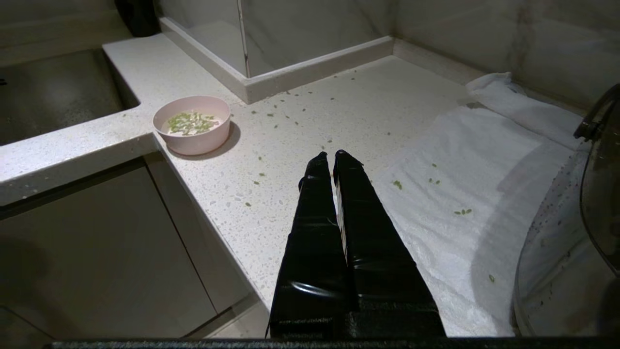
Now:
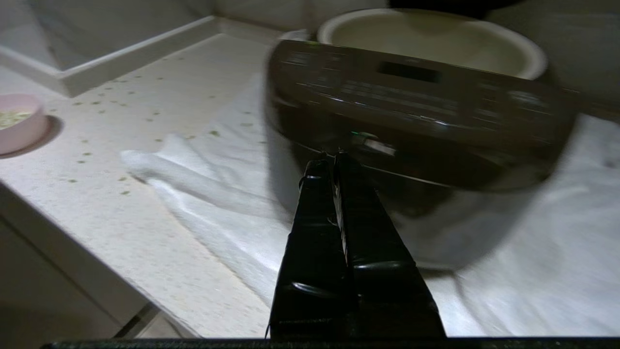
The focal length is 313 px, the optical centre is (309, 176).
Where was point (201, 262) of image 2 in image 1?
out of view
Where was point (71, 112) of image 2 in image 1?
[247, 120]
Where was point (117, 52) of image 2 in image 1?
[296, 64]
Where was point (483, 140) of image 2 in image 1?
out of view
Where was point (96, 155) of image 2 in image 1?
[270, 178]
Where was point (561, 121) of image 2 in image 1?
out of view
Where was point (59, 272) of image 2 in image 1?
[187, 257]
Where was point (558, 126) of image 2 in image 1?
out of view
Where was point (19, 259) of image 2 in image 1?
[164, 239]
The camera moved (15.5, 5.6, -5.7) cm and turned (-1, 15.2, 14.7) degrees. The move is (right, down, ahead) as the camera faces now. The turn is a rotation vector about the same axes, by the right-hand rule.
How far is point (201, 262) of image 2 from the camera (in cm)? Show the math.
In image 1: out of view, so can't triangulate
Depth by eye ~ 34.4 cm
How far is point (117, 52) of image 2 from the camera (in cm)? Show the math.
In image 1: (296, 64)
Lens distortion: small
With the camera's turn undone = (296, 64) rotated by (1, -15.2, -14.7) degrees = (179, 69)
Shift in x = 179 - 117 = 62 px
Pixels from centre = 179 - 309 = -130 px
Depth = (focal length * move right - pixels from centre * move ahead) / shift = (313 * 15.5 - (-130) * (-5.7)) / 62 = (4851.5 - 741) / 62 = 4110.5 / 62 = 66.3 cm
